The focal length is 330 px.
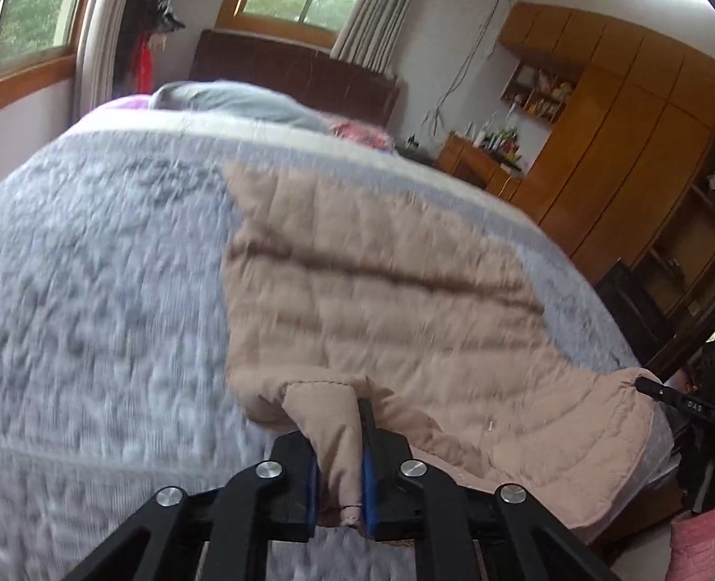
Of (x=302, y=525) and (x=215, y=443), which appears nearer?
(x=302, y=525)

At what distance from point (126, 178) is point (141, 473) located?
1.297 ft

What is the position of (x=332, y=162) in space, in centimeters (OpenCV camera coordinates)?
(-4.8, -26.6, 63.6)

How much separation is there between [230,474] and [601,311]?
89.0cm

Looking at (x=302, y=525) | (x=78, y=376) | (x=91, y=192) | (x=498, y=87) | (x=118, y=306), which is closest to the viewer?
(x=302, y=525)

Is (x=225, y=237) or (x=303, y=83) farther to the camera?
(x=303, y=83)

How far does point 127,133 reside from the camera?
460 mm

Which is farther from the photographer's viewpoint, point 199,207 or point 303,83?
point 303,83

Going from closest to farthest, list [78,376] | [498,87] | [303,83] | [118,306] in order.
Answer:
[78,376] < [118,306] < [303,83] < [498,87]

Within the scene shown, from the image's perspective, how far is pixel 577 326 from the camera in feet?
1.77

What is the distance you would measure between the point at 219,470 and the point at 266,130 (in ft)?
2.33

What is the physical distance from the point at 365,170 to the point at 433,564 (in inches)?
27.43

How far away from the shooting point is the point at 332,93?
239.1cm

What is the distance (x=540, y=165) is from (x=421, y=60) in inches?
58.41

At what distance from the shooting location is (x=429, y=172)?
2.819ft

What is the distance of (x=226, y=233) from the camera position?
0.34 meters

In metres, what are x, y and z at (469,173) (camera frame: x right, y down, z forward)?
(0.958, -1.016, 2.562)

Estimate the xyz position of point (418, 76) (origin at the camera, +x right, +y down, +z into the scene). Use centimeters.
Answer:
(58.8, -198.9, 251.5)

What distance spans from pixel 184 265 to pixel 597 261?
2009mm

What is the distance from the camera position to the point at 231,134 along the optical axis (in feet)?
1.92

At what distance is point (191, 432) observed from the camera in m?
0.18

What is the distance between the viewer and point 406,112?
2734 millimetres

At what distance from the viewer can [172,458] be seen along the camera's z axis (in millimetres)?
158
